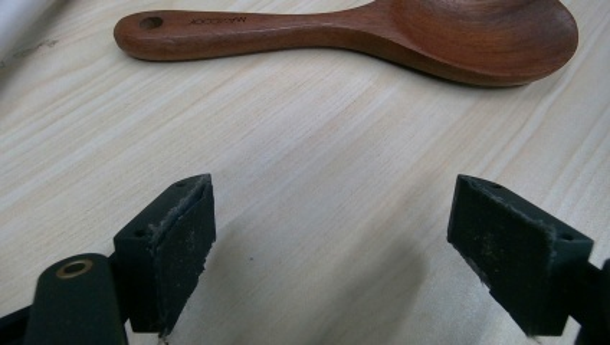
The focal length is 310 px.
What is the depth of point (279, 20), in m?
0.142
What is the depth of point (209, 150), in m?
0.126
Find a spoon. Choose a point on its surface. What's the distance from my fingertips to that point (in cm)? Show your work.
Where the fingertips would meet: at (331, 193), depth ≈ 11.4 cm
Spoon: at (360, 36), depth ≈ 14.3 cm
Ahead = object depth − fingertip depth = 14.3 − 11.4 = 2.9 cm
Right of the fingertips ≈ 1.6 cm
Down from the fingertips ≈ -7.0 cm
Distance = √(ahead² + right² + down²) = √(2.9² + 1.6² + (-7.0)²) = 7.7 cm
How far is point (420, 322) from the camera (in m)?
0.102
